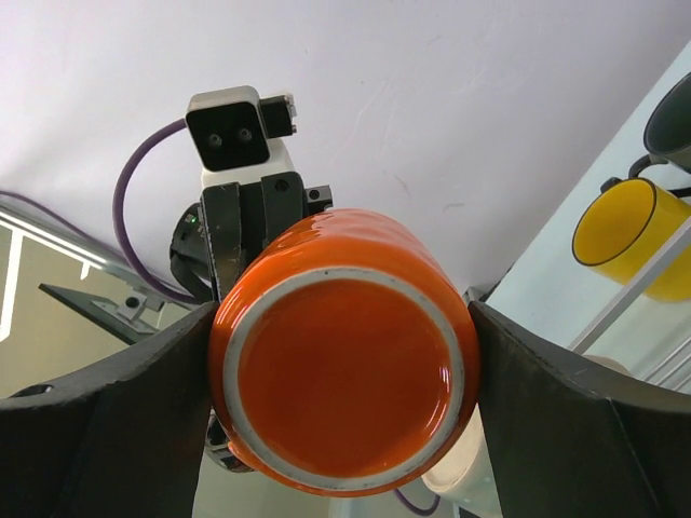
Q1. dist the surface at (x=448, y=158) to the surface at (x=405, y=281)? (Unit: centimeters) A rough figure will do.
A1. 63 cm

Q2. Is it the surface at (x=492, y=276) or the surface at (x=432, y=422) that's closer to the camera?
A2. the surface at (x=432, y=422)

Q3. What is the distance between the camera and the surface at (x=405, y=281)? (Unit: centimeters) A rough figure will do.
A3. 11 cm

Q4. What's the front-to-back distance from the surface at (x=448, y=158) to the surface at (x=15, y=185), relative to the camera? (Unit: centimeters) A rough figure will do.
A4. 12 cm

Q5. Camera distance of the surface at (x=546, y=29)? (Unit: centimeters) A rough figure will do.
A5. 60 cm

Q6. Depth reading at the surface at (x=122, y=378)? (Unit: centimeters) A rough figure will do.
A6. 8 cm

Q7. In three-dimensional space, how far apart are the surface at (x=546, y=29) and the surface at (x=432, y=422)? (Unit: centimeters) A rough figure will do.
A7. 66 cm

